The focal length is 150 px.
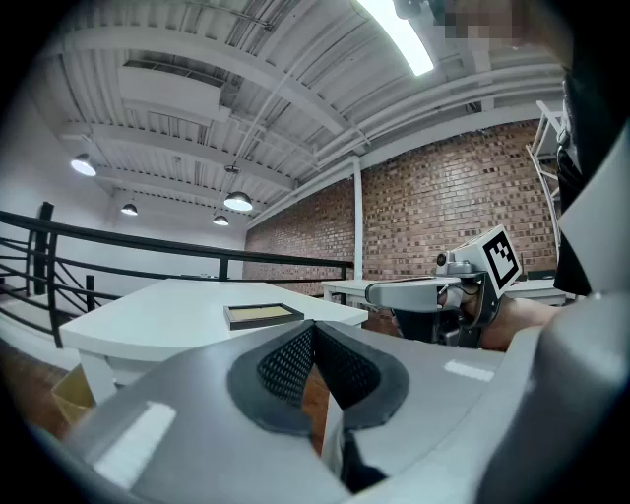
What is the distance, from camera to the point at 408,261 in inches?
59.42

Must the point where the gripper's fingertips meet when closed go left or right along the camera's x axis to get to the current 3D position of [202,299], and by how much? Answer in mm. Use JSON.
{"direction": "left", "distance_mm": 361}

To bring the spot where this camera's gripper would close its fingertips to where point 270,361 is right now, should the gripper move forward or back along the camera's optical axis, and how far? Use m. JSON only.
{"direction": "back", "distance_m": 0.038}

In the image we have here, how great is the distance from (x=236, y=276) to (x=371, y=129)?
6.422 meters

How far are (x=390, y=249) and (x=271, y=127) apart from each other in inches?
95.22

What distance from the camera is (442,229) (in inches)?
49.78

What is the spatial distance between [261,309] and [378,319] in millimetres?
1746

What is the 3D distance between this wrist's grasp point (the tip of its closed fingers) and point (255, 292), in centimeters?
58.2

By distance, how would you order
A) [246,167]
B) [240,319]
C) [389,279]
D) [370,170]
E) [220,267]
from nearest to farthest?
[240,319] → [220,267] → [389,279] → [370,170] → [246,167]

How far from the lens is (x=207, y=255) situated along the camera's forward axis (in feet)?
3.020

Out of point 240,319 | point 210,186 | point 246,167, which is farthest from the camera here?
point 210,186

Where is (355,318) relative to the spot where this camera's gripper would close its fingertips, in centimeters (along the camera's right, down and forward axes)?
(9.4, 12.1, 23.3)

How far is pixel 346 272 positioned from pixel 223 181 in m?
3.856

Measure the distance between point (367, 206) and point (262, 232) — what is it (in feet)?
12.388

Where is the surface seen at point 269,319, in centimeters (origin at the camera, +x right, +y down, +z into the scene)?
(-9.1, 14.0, 27.1)

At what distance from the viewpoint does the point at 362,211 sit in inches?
80.58

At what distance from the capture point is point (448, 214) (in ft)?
4.023

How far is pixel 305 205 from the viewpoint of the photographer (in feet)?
10.429

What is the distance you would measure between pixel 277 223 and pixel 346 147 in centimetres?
271.0

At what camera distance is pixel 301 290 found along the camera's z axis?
281.1cm

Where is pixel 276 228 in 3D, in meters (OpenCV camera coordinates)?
(-1.082, -0.552, 4.039)

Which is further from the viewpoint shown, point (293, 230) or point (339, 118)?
point (293, 230)

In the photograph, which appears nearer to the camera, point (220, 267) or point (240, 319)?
point (240, 319)

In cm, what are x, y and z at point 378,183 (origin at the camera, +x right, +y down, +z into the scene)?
(88.7, -91.2, 189.2)

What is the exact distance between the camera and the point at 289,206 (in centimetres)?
367.5

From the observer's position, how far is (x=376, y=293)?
145 millimetres

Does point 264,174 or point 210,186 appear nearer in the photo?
point 264,174
